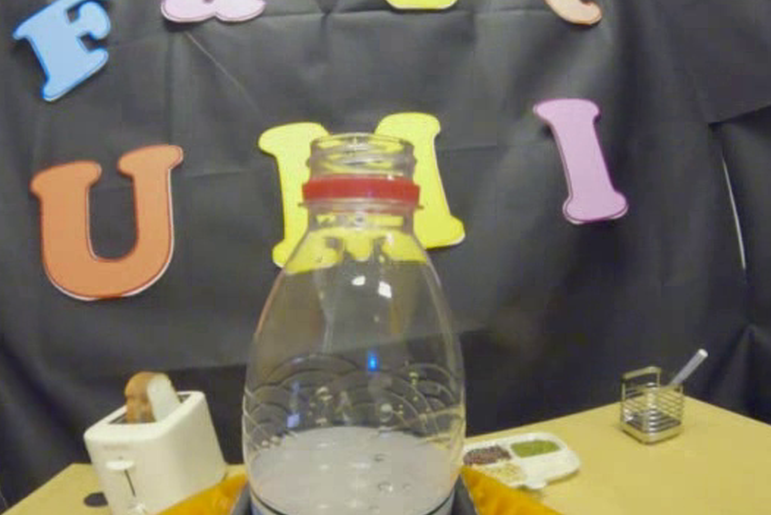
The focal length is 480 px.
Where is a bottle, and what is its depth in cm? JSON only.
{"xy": [355, 360], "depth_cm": 10.2}
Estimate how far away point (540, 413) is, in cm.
83.0
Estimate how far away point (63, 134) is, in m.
0.784
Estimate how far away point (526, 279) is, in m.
0.837
